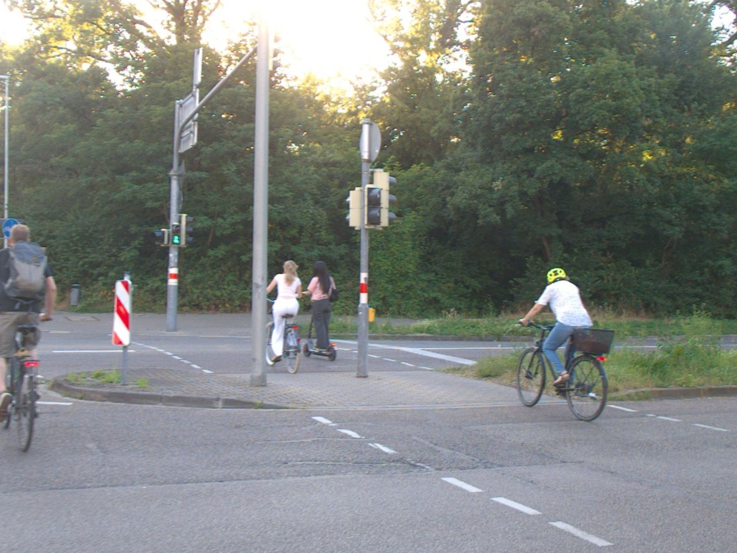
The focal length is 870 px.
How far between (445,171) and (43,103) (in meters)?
15.2

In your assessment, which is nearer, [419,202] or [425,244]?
[419,202]

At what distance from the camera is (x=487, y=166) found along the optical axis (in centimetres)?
3075

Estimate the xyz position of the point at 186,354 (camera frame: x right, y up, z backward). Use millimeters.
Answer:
(-3405, -1390, -16130)

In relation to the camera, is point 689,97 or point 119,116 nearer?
point 119,116

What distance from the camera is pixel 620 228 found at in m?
32.7

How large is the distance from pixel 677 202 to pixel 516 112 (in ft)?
23.8

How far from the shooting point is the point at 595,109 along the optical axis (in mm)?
27693

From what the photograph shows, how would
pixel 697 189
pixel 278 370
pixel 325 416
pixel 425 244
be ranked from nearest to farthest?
pixel 325 416 → pixel 278 370 → pixel 697 189 → pixel 425 244

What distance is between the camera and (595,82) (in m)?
27.8

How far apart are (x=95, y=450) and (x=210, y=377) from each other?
5.05 meters

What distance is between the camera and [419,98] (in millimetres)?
40915

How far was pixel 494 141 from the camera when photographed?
111 ft

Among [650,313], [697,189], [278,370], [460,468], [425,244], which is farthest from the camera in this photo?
[425,244]

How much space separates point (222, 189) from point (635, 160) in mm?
14561

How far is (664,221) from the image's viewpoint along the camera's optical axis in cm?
3173

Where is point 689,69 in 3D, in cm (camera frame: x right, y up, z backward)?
(1164, 713, -3200)

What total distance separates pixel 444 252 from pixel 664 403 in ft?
76.0

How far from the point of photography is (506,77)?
2874 centimetres

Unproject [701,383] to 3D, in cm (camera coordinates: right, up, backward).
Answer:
(482, -148, -1284)

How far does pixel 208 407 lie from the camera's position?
989 centimetres

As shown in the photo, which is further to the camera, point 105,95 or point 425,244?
point 425,244

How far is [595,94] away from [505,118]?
2.99 m
